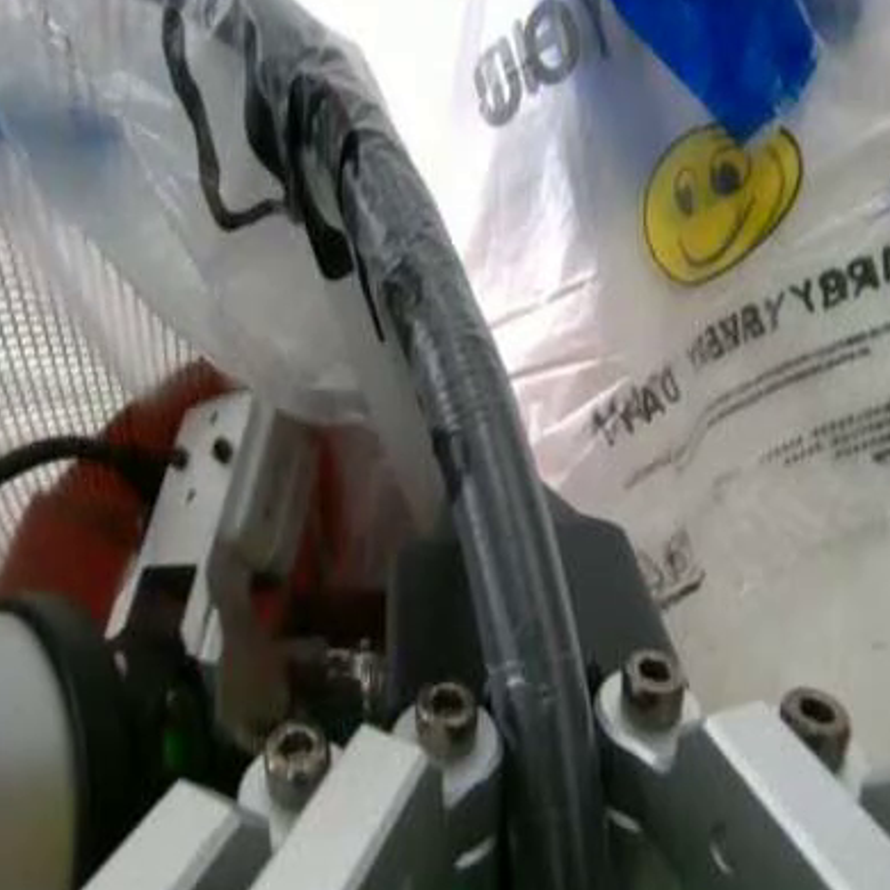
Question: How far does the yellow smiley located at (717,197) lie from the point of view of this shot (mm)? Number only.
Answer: 394

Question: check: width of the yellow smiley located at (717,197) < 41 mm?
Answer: no

